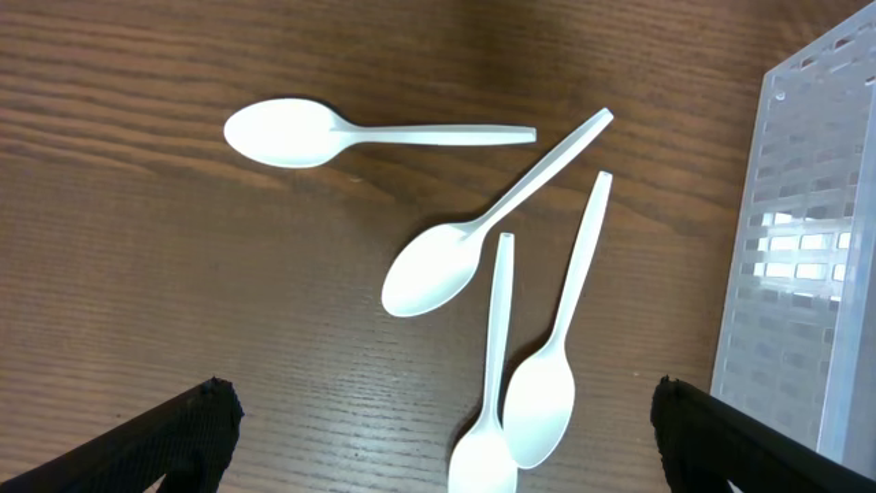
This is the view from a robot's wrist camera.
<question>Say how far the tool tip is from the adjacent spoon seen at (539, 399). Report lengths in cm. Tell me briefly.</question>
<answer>approx 16.8 centimeters</answer>
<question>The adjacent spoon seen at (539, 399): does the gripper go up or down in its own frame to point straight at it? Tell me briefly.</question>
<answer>Move the gripper down.</answer>
